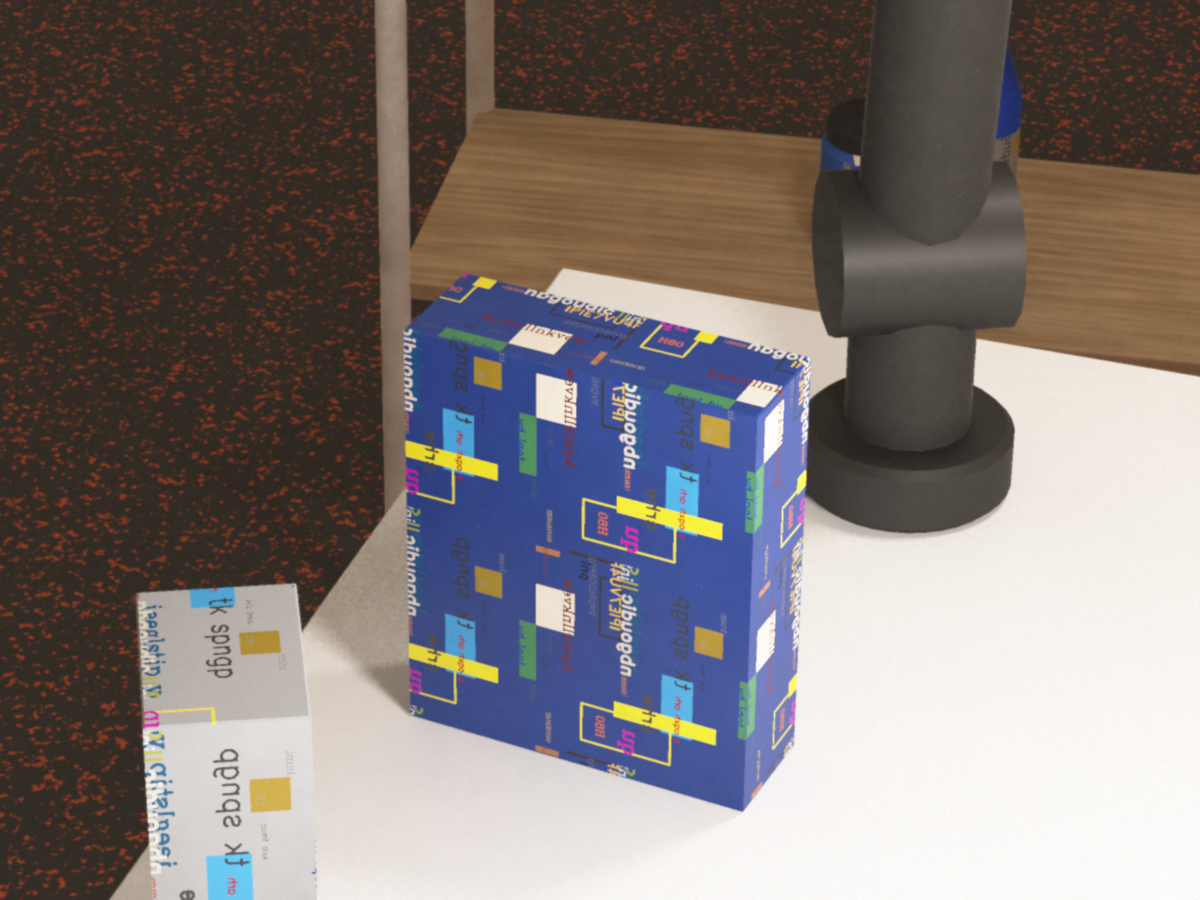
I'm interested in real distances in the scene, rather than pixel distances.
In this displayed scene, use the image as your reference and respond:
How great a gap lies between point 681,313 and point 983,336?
0.662 meters

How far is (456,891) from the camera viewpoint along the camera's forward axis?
66.46 inches

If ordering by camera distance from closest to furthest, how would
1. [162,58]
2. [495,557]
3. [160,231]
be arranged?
[495,557], [160,231], [162,58]

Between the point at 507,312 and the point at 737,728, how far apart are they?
201mm

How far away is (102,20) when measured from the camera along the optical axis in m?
3.826

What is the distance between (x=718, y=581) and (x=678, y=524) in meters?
0.030

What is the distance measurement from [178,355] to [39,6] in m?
0.689

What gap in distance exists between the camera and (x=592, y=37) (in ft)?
12.485

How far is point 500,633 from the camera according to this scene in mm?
1749

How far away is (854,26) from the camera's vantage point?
3.832 m

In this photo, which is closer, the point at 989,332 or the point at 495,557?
the point at 495,557

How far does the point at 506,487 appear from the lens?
170.9 centimetres

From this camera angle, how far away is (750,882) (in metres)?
1.696

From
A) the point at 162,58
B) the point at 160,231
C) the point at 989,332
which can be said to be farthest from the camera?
the point at 162,58

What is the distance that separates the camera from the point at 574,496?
5.562ft

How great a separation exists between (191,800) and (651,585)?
9.86 inches

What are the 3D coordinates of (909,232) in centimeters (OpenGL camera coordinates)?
(14.2, 10.0, -186.2)

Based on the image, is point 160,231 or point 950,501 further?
point 160,231

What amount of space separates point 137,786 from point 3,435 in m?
0.488

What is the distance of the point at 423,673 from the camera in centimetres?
178.0

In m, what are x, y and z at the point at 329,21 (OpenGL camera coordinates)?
(-0.256, 0.406, -3.829)

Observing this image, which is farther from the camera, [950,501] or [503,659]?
[950,501]

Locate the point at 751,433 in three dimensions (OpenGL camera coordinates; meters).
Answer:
(0.061, 0.007, -1.639)
